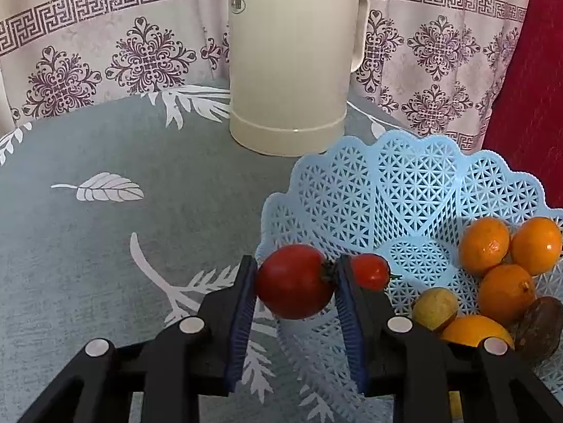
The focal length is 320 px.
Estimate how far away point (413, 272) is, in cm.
19.4
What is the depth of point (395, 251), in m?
0.209
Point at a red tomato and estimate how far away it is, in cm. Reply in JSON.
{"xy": [292, 282], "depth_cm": 10.9}
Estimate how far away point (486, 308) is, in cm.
15.5
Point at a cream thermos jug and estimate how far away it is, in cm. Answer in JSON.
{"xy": [298, 13], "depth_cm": 23.2}
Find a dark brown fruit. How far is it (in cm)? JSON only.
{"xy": [537, 336], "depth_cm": 11.2}
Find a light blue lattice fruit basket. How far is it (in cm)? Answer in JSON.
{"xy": [402, 198], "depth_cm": 22.9}
